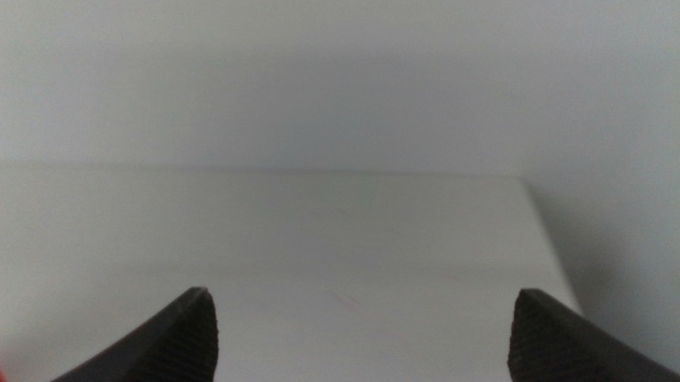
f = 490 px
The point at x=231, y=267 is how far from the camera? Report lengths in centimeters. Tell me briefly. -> The estimated depth of the point at x=231, y=267 from the camera is 49.4 centimeters.
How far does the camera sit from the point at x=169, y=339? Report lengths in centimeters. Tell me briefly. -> The point at x=169, y=339 is at a depth of 9.1 centimeters.
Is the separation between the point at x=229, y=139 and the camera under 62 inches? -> Yep
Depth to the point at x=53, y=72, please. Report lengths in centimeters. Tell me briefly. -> The distance between the lens and the point at x=53, y=72 is 60.1 centimeters.
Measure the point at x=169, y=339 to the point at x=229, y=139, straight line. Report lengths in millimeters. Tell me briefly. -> As the crow flies, the point at x=169, y=339 to the point at x=229, y=139 is 578 millimeters.
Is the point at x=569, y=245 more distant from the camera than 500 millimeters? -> Yep
